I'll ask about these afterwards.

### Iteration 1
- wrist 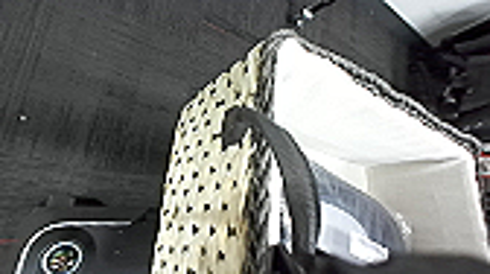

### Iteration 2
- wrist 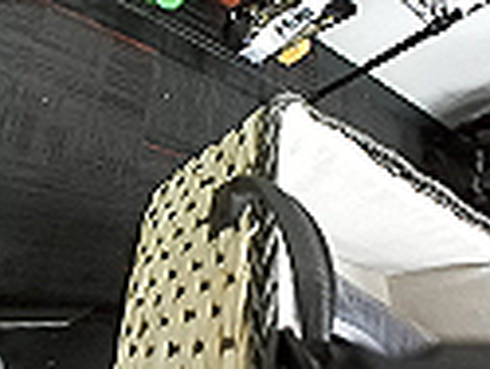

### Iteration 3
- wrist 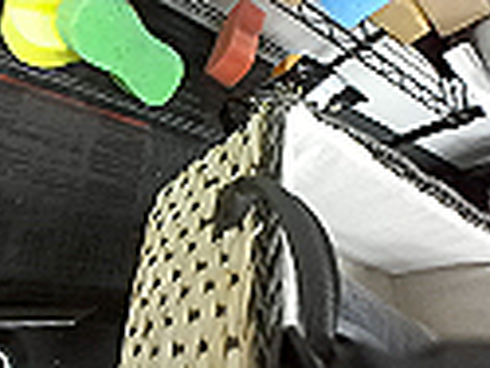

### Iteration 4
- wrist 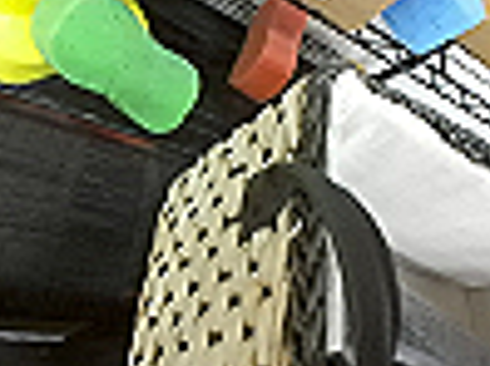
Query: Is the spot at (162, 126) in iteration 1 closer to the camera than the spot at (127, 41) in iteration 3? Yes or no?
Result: No
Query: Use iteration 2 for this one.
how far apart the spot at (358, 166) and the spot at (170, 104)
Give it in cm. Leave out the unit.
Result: 80.7
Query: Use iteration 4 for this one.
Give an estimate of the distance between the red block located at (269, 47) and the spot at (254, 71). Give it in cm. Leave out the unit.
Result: 4.9
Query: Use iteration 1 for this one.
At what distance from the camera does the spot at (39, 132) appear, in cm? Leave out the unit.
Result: 64.1
